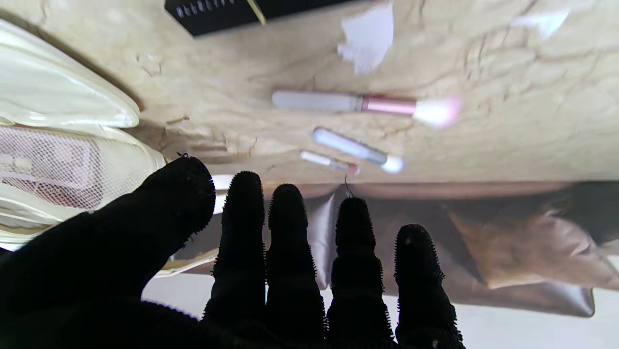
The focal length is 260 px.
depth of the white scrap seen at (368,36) ~0.14 m.
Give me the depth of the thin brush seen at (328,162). ~0.38 m.
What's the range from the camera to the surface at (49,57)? ~0.16 m.
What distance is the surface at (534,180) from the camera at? ~0.46 m.
